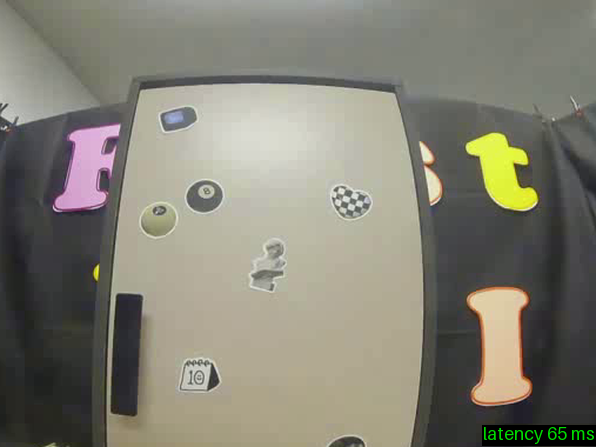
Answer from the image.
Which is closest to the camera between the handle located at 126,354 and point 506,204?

handle located at 126,354

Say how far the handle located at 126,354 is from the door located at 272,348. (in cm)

15.8

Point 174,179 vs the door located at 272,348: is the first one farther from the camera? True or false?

True.

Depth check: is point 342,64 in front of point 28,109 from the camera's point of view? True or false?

False.

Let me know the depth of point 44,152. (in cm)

97.4

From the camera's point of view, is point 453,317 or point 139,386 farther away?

point 453,317

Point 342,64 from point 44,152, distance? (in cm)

201.4

